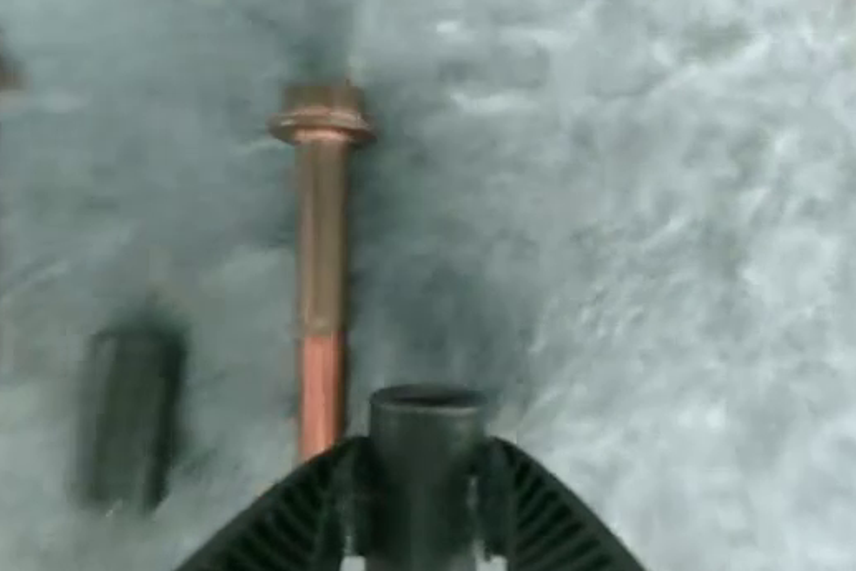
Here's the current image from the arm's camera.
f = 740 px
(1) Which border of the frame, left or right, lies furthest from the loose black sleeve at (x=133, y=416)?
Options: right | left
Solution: right
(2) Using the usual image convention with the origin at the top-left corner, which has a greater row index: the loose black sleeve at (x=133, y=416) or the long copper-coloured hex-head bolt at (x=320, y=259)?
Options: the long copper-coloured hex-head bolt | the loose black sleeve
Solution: the loose black sleeve
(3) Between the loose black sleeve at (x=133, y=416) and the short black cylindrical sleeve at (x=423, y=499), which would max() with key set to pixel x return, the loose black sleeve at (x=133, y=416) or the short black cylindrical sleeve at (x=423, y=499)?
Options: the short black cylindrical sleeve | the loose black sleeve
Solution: the short black cylindrical sleeve
